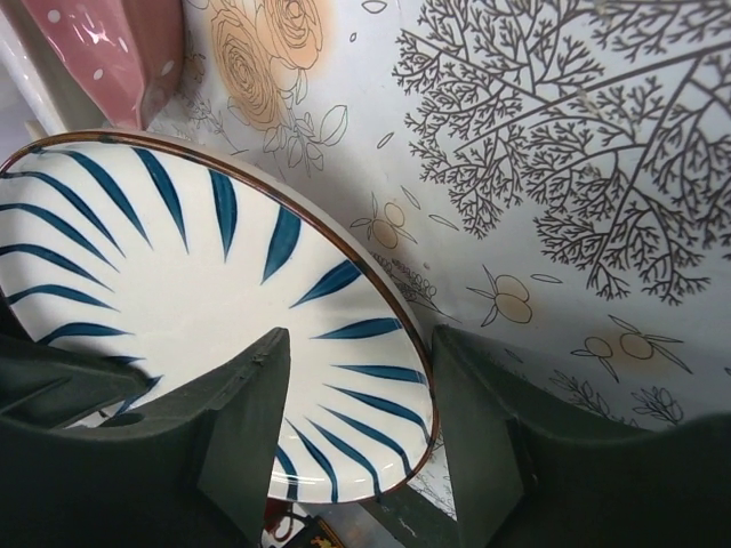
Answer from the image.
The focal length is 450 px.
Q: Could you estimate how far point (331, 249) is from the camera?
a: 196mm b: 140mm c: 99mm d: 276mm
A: b: 140mm
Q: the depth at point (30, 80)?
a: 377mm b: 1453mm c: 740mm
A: a: 377mm
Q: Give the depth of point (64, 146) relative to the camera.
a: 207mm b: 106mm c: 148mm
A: c: 148mm
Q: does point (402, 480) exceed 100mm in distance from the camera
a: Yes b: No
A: a: Yes
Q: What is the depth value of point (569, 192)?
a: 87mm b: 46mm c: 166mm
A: a: 87mm
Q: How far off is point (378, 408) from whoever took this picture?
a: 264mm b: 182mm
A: b: 182mm
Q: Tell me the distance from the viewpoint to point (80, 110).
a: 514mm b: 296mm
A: b: 296mm
